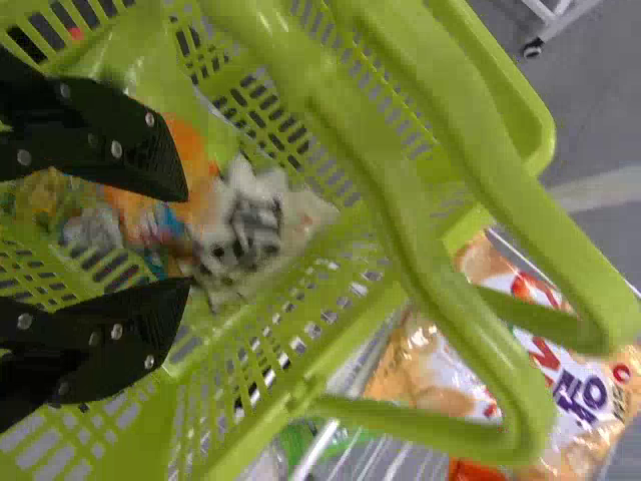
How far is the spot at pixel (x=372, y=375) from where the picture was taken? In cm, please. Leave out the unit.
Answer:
33.8
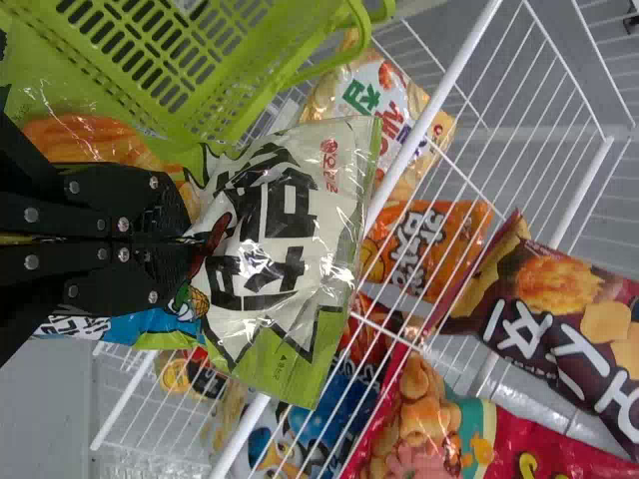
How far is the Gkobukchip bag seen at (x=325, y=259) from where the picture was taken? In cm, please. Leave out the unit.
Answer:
19.4
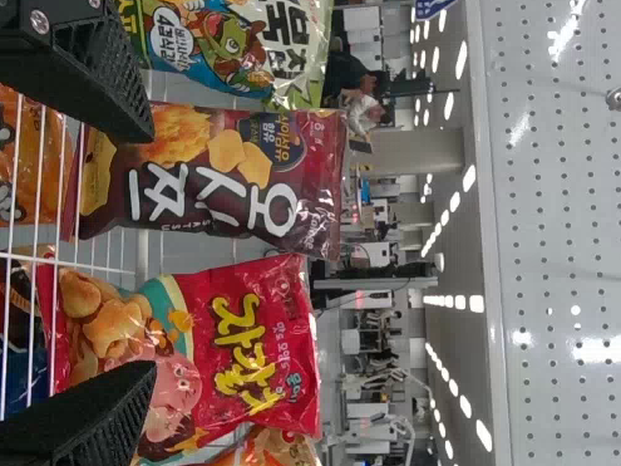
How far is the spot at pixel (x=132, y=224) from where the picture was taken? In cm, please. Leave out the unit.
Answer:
43.3
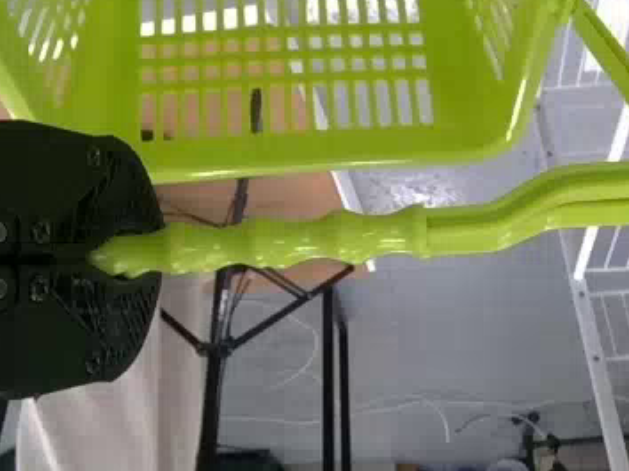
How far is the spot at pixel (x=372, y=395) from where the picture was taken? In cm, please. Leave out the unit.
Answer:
288.9
